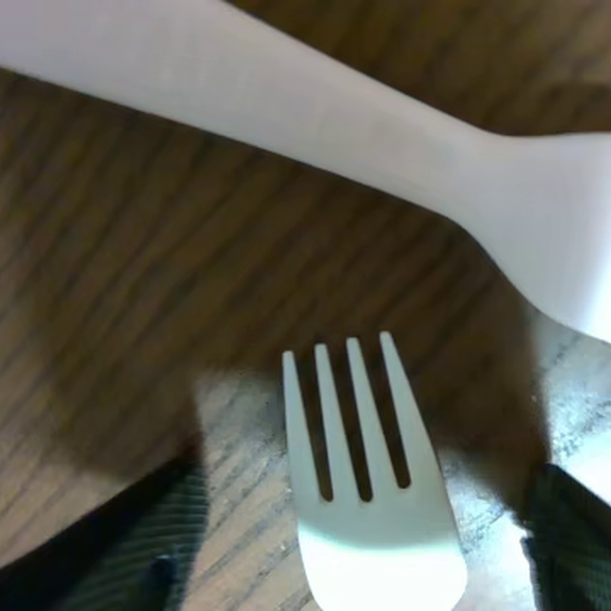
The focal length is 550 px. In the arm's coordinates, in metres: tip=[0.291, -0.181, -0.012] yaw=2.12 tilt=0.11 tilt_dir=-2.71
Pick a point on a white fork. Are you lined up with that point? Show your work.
White fork: at (379, 543)
Going straight down, the gripper lands at: (360, 505)
Gap right in the image ≈ 0.003 m
Gap up in the image ≈ -0.002 m
Image right, in the arm's axes = (cos(yaw), sin(yaw)) = (cos(2.12), sin(2.12)) = (-0.522, 0.853)
Image up, in the arm's axes = (-sin(yaw), cos(yaw)) = (-0.853, -0.522)
Move = gap right × image right + gap up × image up = 0.003 × (-0.522, 0.853) + (-0.002) × (-0.853, -0.522) = (0.000, 0.004) m
Goal = tip + move = (0.291, -0.181) + (0.000, 0.004) = (0.291, -0.177) m
Distance to move = √(0.000² + 0.004²) = 0.004 m
Lined up (within 0.02 m)? 0.004 < 0.02, so yes
